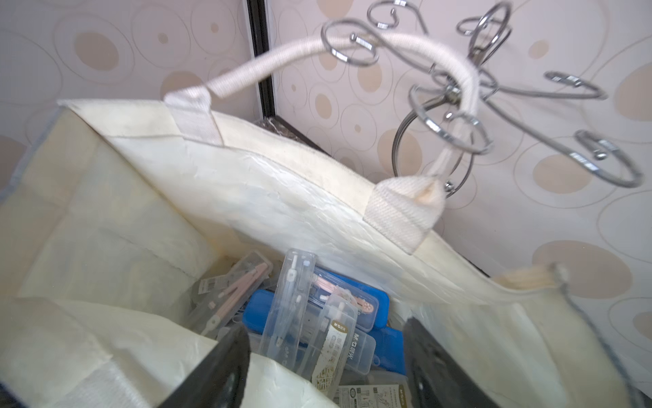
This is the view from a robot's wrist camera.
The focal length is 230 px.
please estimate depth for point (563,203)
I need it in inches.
approx. 12.8 inches

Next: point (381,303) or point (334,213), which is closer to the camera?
point (334,213)

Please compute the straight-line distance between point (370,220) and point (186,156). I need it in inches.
approx. 6.8 inches

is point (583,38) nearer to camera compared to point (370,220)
nope

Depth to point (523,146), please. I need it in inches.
approx. 12.9 inches

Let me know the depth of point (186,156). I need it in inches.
approx. 8.2 inches

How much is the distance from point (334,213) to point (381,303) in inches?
approx. 7.9 inches

